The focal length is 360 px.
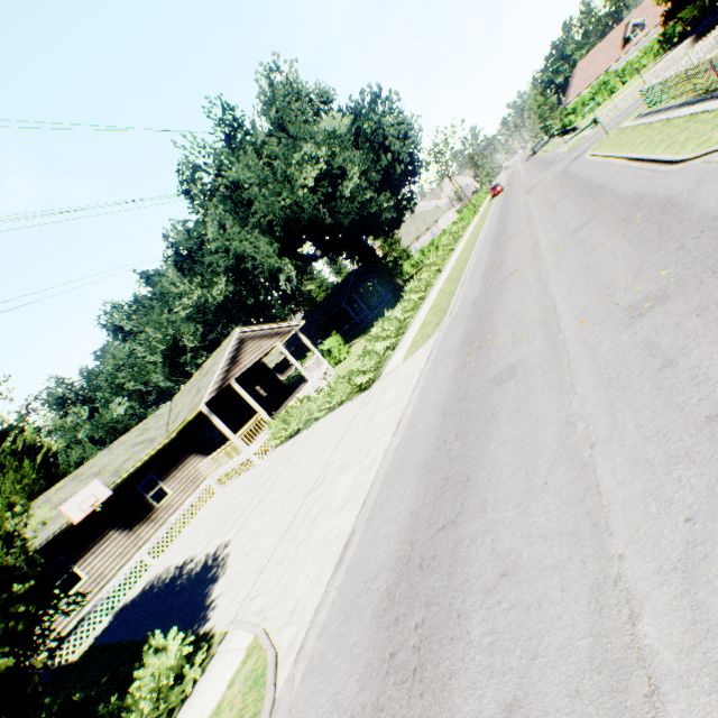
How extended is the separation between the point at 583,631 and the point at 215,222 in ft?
100

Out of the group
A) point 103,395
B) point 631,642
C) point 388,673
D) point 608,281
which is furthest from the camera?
point 103,395

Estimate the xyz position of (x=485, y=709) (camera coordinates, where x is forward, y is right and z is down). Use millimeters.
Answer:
(3277, 1152, 3201)

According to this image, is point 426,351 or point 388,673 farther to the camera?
point 426,351

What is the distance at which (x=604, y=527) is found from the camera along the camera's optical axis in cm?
383

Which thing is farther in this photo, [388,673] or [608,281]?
[608,281]

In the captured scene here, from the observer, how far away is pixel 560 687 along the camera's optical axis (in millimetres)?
3025

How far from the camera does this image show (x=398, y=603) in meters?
5.00

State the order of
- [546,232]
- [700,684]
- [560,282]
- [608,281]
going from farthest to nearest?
[546,232] > [560,282] > [608,281] > [700,684]

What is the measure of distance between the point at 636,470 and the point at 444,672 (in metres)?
3.05

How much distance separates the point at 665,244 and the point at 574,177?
17.6 m

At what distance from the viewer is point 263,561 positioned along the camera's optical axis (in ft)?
30.8

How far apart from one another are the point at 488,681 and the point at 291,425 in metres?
15.9

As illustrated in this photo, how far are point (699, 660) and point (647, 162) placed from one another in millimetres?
16825

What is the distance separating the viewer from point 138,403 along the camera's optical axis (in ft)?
213

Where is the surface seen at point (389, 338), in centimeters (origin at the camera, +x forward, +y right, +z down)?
(1853, 159, -107)

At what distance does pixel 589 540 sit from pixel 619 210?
11.7 meters

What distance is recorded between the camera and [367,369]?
16.3 m

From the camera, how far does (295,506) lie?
35.7 feet

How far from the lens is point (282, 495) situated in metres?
12.7

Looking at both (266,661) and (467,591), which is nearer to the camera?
(467,591)

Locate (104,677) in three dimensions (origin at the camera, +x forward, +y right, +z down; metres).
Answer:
(10.84, -7.68, 9.61)

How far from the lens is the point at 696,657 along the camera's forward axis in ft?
8.58
